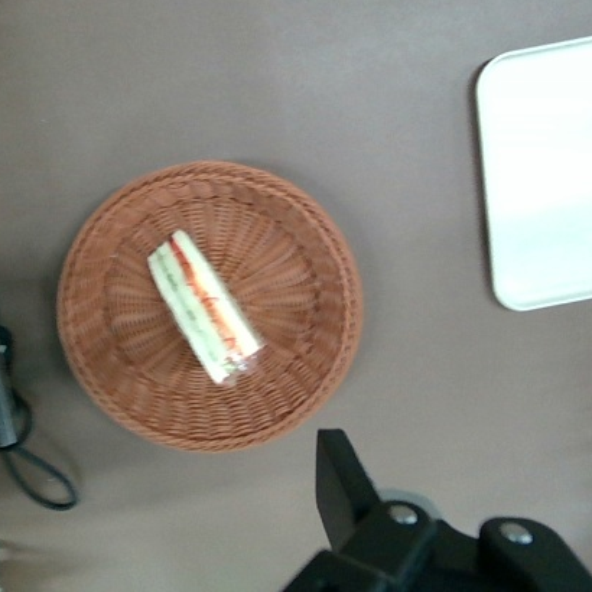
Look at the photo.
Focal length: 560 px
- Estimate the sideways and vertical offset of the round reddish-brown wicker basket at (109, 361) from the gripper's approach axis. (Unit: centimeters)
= 10.8 to the left; 12.7 down
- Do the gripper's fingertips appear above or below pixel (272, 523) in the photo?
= Above.
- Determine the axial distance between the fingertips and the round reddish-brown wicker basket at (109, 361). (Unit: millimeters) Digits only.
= 398
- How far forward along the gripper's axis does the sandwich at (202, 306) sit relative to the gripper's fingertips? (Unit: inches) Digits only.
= 13.0
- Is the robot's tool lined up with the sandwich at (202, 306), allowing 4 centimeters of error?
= No.
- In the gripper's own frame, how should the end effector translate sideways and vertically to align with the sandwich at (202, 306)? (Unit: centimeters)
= 0.8 to the left; 5.1 down
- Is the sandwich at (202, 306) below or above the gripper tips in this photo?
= Above.
